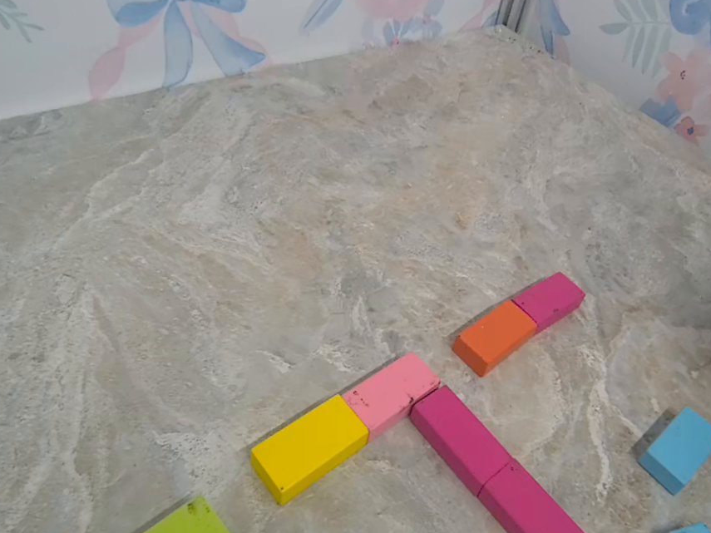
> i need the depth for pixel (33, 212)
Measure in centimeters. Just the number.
42.9
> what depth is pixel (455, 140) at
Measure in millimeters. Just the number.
580
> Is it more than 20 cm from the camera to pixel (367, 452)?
yes
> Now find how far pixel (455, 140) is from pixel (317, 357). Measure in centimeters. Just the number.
30.3
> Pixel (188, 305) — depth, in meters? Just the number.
0.388
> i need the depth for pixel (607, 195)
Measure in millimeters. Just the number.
549
